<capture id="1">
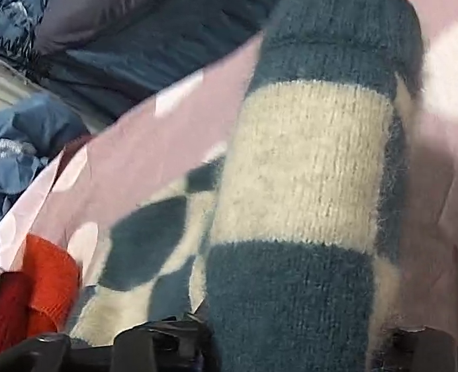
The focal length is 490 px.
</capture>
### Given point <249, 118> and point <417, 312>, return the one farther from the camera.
Point <417, 312>.

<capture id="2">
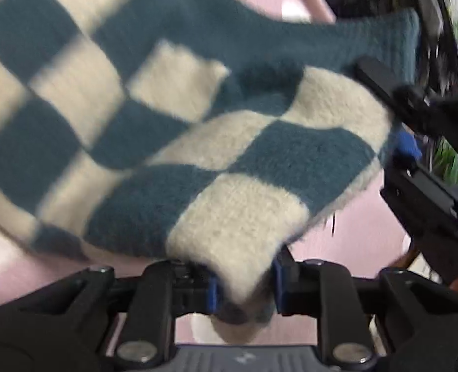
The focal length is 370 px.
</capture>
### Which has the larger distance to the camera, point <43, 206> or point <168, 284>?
Point <43, 206>.

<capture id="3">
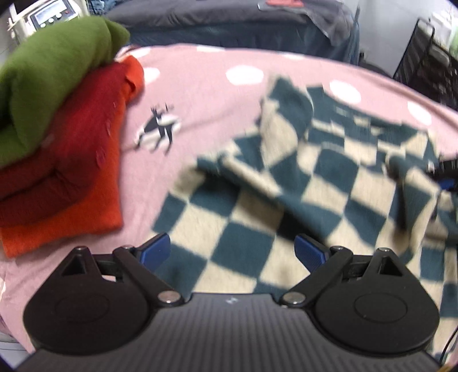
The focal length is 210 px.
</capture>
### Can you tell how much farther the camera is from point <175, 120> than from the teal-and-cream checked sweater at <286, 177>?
~0.081 m.

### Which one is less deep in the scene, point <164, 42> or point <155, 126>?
Point <155, 126>.

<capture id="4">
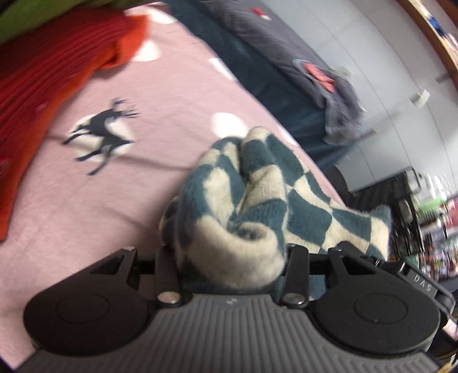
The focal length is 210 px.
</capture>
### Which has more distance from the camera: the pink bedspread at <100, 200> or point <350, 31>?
Point <350, 31>.

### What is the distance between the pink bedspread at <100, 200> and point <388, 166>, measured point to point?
~1.579 m.

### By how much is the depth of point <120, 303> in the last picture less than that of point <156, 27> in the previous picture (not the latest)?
0.815 m.

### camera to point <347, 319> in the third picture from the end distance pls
~0.073 m.

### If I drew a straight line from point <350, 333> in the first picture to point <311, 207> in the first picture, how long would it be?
~0.028 m.

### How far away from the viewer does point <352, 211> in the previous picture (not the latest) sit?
~0.218 m.

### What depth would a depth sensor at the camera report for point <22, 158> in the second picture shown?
~0.164 m.

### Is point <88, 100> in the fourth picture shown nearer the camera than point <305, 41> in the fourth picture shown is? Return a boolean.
True

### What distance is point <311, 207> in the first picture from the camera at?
~0.103 m.

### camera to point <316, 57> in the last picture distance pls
~1.193 m.

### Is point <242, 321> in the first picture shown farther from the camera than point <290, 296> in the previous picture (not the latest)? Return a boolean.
True

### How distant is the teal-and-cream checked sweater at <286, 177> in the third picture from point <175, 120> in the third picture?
~0.191 m.

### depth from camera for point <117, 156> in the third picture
~0.253 m.

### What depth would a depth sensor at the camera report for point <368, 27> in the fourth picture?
~0.875 m.

